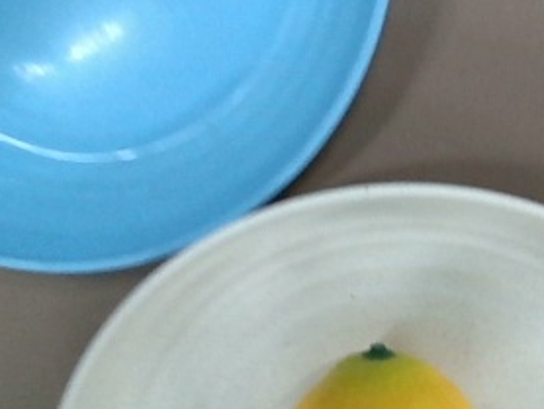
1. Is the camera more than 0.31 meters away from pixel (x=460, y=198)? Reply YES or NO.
NO
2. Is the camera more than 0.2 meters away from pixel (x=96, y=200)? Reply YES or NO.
YES
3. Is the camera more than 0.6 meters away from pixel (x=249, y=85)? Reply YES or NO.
NO
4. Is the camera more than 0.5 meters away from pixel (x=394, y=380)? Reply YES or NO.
NO
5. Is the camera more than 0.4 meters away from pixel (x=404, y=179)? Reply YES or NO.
NO
